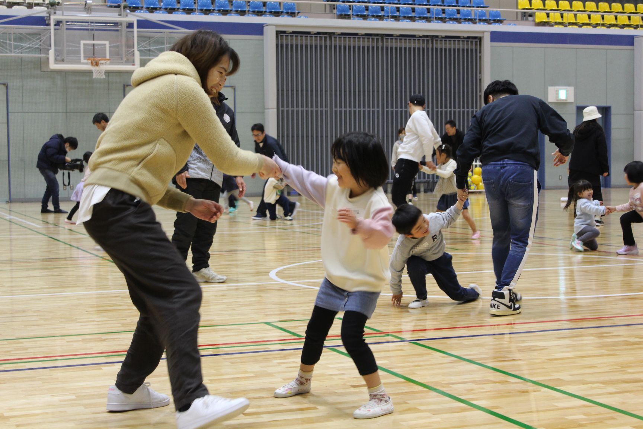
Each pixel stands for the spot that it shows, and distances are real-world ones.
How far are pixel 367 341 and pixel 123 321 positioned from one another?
1.67 meters

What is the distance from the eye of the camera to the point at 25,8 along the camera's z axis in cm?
1820

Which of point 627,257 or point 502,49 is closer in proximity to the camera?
point 627,257

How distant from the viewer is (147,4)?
19.6 m

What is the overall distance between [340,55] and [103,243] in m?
19.0

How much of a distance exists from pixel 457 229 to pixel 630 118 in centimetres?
1513

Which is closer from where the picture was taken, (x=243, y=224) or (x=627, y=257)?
(x=627, y=257)

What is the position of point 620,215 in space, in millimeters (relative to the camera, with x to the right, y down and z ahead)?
(5549, 10, 13586)

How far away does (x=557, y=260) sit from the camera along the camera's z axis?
7625mm

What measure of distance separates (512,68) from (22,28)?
13906 mm

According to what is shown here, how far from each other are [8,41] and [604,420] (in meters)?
18.0

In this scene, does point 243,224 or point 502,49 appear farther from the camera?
point 502,49

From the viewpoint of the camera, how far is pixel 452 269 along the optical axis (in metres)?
5.30

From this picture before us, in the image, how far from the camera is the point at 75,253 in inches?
336

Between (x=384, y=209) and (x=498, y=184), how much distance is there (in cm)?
239

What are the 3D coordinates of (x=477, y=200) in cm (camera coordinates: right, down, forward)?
(395, -36, 1850)

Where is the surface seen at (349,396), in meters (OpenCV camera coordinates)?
(0.12, 0.80, 3.20)

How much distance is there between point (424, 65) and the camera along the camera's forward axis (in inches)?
854

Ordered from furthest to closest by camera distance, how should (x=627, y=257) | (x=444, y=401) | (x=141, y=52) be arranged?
(x=141, y=52)
(x=627, y=257)
(x=444, y=401)

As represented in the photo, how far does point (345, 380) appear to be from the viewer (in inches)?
136

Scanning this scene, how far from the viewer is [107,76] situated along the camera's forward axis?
18.8 m

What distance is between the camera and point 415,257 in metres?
5.18

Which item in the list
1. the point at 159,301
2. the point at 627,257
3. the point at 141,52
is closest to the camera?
the point at 159,301
